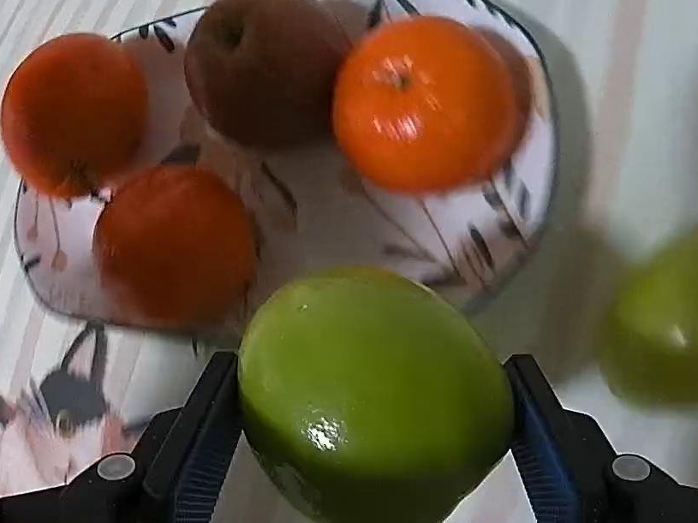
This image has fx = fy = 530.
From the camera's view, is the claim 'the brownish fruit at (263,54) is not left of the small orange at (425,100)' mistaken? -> yes
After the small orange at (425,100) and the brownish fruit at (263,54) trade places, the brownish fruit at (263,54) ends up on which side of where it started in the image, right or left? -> right
